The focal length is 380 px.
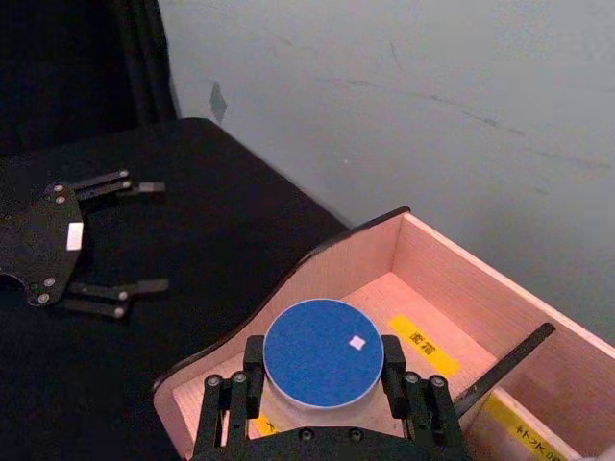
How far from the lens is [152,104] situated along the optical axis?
2.653 ft

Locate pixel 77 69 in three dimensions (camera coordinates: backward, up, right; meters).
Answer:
(-0.715, 0.308, -0.434)

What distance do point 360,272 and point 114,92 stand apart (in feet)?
2.40

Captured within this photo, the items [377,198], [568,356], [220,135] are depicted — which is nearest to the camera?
[568,356]

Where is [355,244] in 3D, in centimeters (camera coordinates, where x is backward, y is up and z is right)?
(-24.2, -0.9, 3.2)

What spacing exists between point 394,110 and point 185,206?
29.4cm

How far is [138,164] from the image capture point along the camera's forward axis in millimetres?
585

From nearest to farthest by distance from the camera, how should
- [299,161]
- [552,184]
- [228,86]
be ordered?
[552,184] → [299,161] → [228,86]

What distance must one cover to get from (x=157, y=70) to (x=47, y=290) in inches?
26.95

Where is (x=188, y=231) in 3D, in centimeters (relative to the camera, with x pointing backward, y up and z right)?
(-45.6, -0.1, -14.0)

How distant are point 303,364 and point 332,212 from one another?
36.9cm

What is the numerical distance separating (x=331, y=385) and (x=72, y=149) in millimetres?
654

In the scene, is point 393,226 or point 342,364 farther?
point 393,226

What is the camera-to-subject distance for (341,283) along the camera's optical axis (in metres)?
0.26

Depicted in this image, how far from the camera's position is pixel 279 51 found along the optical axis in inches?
18.21

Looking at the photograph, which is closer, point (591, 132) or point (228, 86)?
point (591, 132)

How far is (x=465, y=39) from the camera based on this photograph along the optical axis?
0.27 meters

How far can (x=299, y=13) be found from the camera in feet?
1.33

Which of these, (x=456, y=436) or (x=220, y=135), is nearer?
(x=456, y=436)

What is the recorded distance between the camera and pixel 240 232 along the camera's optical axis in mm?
459

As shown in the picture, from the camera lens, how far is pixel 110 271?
0.40m

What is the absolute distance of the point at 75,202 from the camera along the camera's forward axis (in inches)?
9.83

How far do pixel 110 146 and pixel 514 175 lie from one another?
0.61m
